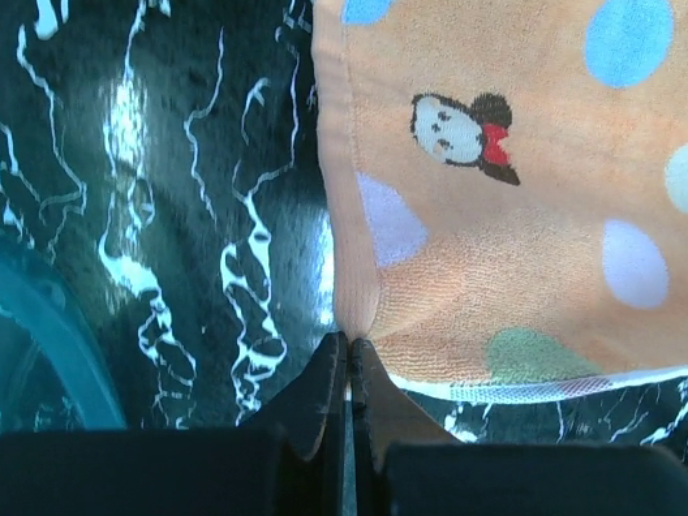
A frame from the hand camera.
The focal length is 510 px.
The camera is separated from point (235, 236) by 25 cm.
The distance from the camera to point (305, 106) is 23 cm.
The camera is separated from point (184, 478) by 4 cm.
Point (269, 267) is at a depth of 25 cm.
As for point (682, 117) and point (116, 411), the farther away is point (682, 117).
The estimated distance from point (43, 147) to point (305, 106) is 11 cm.
